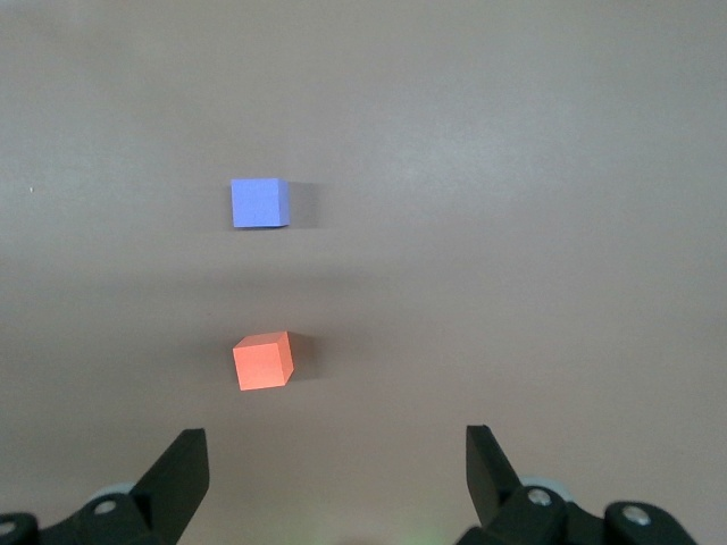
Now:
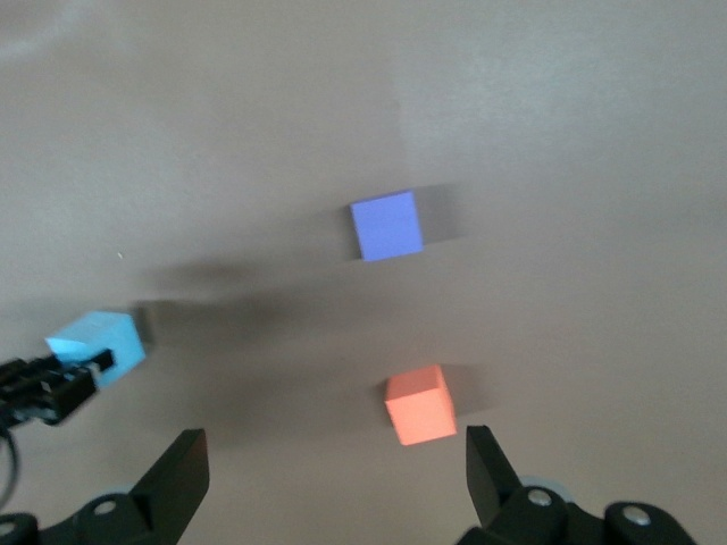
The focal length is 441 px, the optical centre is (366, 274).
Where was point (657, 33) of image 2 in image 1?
[477, 105]
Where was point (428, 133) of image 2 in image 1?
[307, 141]
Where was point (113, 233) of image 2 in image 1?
[29, 169]
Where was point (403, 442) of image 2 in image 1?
[242, 387]
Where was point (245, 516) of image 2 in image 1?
[94, 453]
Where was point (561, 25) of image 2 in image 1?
[414, 84]
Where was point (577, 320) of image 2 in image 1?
[402, 312]
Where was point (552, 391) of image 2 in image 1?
[377, 369]
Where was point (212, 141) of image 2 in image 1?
[135, 111]
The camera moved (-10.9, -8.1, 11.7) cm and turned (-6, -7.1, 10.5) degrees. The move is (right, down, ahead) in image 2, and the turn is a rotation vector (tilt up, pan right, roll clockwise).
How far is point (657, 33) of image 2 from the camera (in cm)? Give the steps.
Same point in image 1: (477, 105)
Lens distortion: small
Without the rotation = (477, 105) rotated by (6, 7.1, -10.5) degrees = (504, 18)
Parallax in x = 504 - 657 = -153 px
Pixels from centre = 504 - 366 = 138 px
Depth = (focal length * move right - pixels from centre * move ahead) / parallax = (441 * (-10.9) - 138 * 11.7) / (-153) = (-4806.9 - 1614.6) / (-153) = -6421.5 / (-153) = 42.0 cm
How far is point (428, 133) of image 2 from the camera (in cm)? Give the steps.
Same point in image 1: (307, 141)
Lens distortion: small
Without the rotation = (307, 141) rotated by (6, 7.1, -10.5) degrees = (333, 100)
Parallax in x = 333 - 428 = -95 px
Pixels from centre = 333 - 366 = -33 px
Depth = (focal length * move right - pixels from centre * move ahead) / parallax = (441 * (-10.9) - (-33) * 11.7) / (-95) = (-4806.9 - (-386.1)) / (-95) = -4420.8 / (-95) = 46.5 cm
